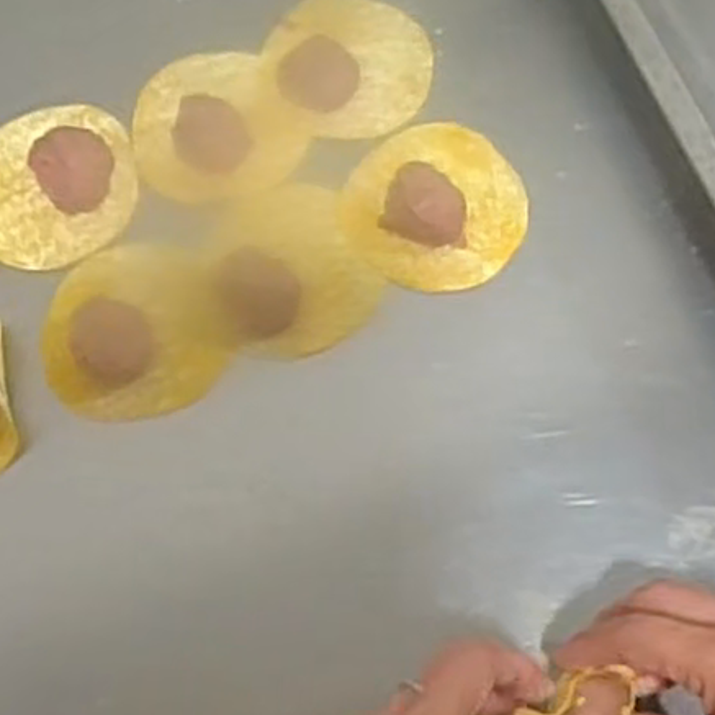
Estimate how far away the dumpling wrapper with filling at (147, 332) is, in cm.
49.1
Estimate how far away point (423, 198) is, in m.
0.501
